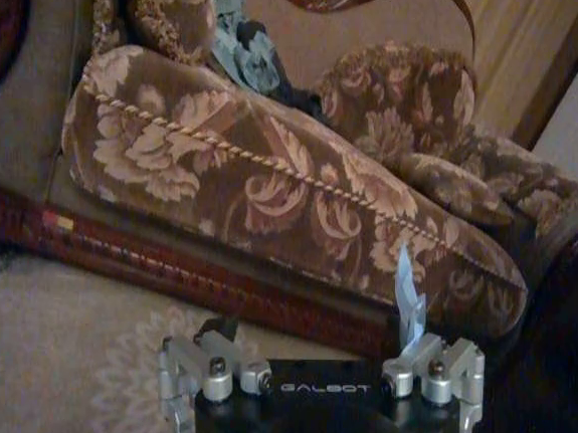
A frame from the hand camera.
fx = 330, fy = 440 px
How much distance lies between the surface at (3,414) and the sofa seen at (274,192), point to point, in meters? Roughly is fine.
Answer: roughly 0.56 m
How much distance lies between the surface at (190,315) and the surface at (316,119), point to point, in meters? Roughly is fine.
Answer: roughly 0.74 m
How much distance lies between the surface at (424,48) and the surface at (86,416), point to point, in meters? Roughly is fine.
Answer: roughly 1.57 m
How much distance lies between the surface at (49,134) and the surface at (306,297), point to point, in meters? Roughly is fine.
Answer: roughly 0.65 m
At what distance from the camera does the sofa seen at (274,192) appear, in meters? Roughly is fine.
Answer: Estimated at 0.70 m.
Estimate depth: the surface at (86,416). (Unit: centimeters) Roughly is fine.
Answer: It's 63 cm away.
